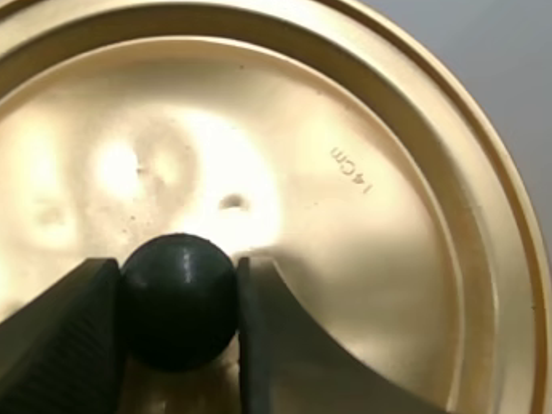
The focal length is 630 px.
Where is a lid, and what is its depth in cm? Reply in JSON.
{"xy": [124, 104], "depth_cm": 15.5}
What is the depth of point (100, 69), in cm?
15.8
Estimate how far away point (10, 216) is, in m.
0.146
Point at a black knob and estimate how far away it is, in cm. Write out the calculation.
Position in the image: (176, 293)
Endpoints: (177, 234), (177, 371)
Size in the image = 371 - 234 = 137 px
Real size: about 2.8 cm
Depth = focal length * real size / size in the image = 630 * 2.8 / 137 = 12.9 cm
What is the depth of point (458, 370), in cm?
14.2
